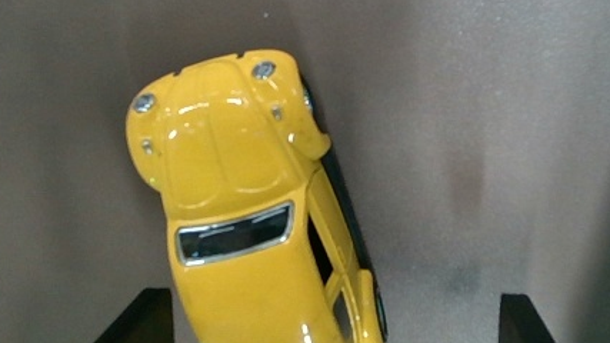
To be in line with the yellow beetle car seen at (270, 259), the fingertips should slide 0.5 in to the left.
